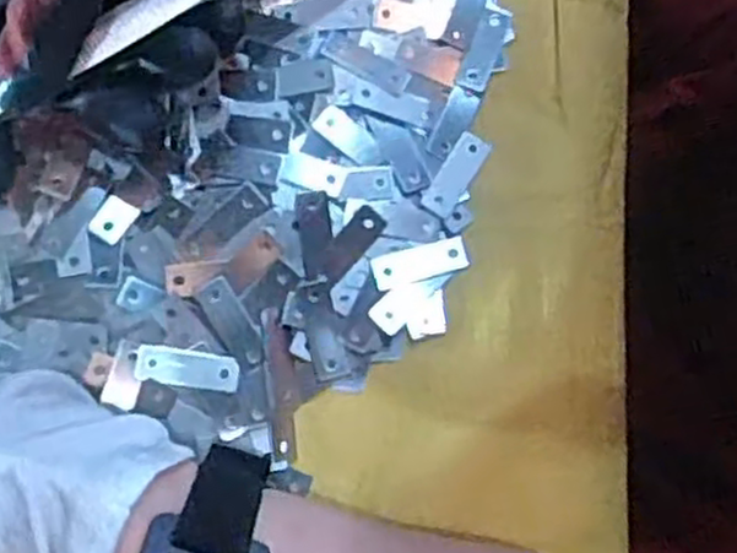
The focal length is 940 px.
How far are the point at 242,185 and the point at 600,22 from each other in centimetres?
15.9

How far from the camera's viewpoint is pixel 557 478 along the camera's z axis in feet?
1.113

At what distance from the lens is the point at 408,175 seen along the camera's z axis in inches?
13.93

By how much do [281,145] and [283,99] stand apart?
0.018m

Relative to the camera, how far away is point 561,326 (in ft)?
1.134

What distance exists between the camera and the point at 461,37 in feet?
1.211

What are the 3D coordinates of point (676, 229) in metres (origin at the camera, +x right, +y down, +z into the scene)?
(0.149, -0.023, 0.458)

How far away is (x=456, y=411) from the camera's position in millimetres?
334

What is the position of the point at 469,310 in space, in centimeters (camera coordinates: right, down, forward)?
(3.7, 1.3, 34.5)

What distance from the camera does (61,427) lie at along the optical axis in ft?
0.890

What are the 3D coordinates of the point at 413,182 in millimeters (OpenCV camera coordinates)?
(17, -35, 353)

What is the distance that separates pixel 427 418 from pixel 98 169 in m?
0.150

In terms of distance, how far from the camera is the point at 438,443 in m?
0.331

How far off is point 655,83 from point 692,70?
19mm

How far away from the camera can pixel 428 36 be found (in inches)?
14.49

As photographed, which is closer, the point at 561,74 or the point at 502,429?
the point at 502,429

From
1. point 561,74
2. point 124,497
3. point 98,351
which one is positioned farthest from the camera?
point 561,74

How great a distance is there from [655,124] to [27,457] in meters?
0.358

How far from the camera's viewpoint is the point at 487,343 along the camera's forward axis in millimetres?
340

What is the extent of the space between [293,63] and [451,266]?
98 millimetres

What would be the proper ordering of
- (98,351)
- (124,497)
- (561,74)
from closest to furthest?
(124,497), (98,351), (561,74)

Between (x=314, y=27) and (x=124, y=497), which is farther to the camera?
(x=314, y=27)
